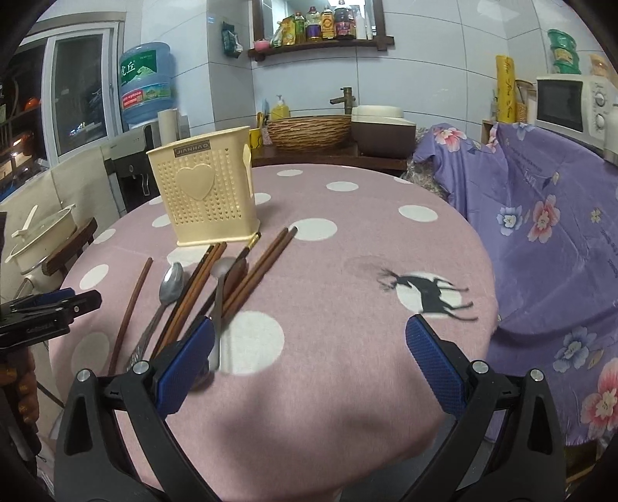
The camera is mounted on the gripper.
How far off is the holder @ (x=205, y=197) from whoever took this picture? 29.2 cm
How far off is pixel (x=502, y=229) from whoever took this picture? 64.1 cm
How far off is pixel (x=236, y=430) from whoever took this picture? 11.9 cm
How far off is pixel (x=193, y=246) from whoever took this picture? 32.8 cm
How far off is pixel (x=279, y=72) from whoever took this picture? 103.0 cm
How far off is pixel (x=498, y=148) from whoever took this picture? 71.1 cm
